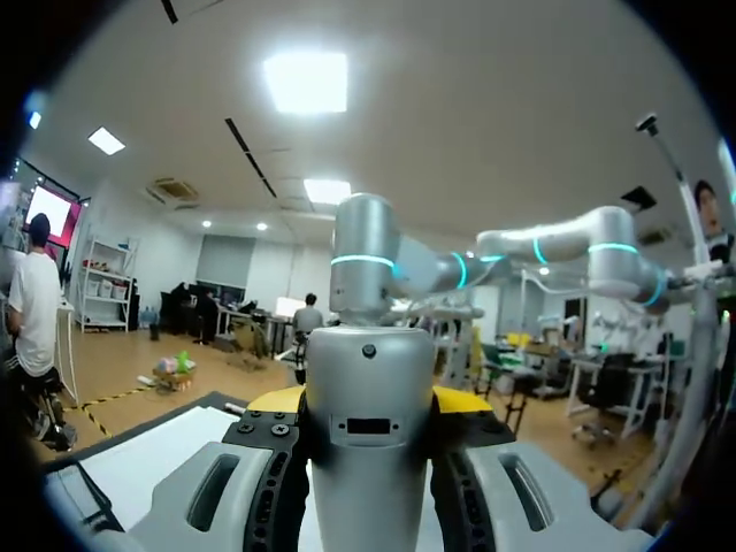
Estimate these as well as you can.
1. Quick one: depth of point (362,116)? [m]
1.706 metres
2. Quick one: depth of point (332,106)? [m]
1.528 metres
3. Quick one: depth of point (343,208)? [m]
0.376 metres
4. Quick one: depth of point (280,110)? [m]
1.602 metres
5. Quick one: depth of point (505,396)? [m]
3.057 metres
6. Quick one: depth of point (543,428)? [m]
1.800 metres
